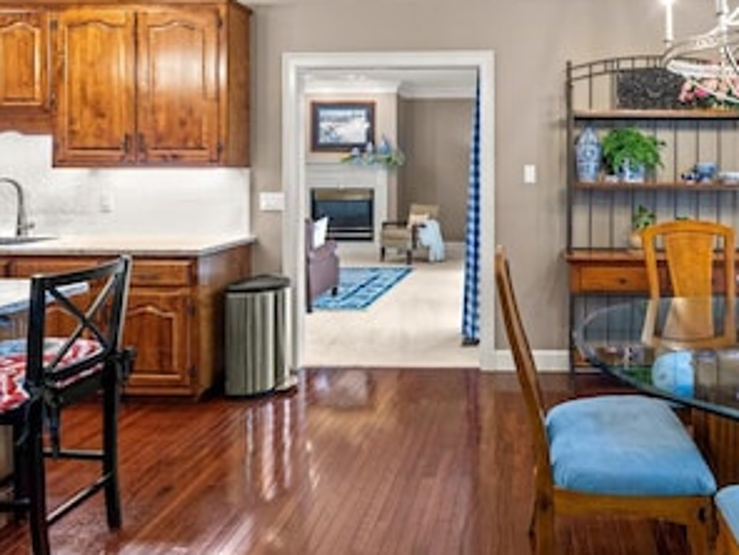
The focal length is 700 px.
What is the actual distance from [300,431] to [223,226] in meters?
1.63

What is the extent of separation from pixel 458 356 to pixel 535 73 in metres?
2.06

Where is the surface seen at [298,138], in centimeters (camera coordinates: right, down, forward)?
(-44, -94, 475)

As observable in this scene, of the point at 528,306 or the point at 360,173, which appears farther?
the point at 360,173

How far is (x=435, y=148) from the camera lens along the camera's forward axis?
436 inches

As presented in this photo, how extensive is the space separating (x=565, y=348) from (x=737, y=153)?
169 centimetres

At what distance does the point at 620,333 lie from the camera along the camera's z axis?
2.49 m

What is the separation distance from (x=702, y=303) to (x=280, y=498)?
1.92 m

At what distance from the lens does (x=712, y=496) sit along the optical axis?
1.89 metres

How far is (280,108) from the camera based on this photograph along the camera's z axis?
4.70m

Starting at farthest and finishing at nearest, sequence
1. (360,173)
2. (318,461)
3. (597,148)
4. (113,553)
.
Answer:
1. (360,173)
2. (597,148)
3. (318,461)
4. (113,553)

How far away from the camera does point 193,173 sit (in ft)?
15.9

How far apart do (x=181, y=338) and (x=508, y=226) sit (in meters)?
2.03

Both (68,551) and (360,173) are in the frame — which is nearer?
(68,551)

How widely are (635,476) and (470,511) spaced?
1.01 metres

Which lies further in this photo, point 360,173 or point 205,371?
point 360,173

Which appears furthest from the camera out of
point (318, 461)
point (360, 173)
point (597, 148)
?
point (360, 173)

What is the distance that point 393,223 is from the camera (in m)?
10.4

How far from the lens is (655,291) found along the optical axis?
304 centimetres

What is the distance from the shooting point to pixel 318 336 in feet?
19.3

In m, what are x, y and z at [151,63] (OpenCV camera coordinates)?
(-1.28, -1.32, 4.45)

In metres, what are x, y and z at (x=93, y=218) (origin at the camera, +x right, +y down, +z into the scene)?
(-1.74, -0.43, 5.04)

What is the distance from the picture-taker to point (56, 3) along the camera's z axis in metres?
4.52
